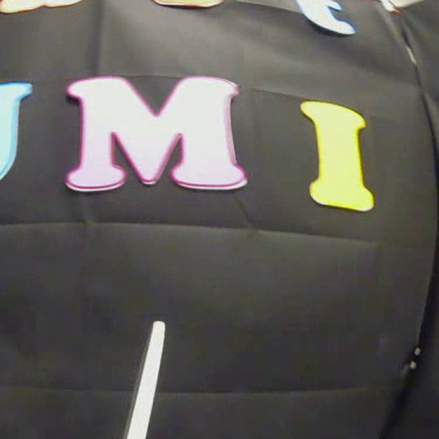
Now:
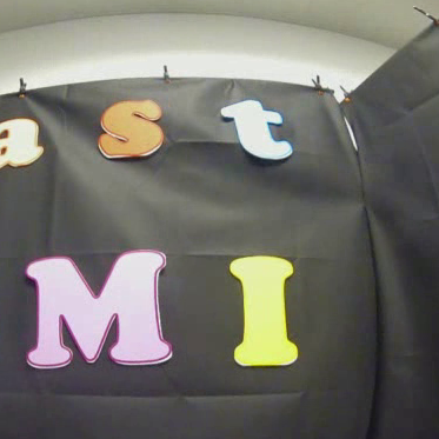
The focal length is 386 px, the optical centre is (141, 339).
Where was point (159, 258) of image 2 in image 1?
[228, 86]
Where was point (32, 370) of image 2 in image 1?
[73, 194]
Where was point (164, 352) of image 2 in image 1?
[236, 178]
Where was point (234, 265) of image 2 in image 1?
[306, 106]
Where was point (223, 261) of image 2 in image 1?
[293, 101]
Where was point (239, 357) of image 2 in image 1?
[316, 193]
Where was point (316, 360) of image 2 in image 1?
[389, 213]
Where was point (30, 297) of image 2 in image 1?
[72, 116]
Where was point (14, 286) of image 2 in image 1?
[52, 107]
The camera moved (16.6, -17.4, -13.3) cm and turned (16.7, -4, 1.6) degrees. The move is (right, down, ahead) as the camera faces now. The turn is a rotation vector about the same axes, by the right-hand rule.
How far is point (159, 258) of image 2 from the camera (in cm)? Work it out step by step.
Same point in image 1: (228, 86)
Lens distortion: too large to triangulate
Depth ≈ 86.8 cm
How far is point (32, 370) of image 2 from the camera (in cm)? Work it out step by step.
Same point in image 1: (73, 194)
Lens distortion: too large to triangulate
Depth ≈ 85.6 cm
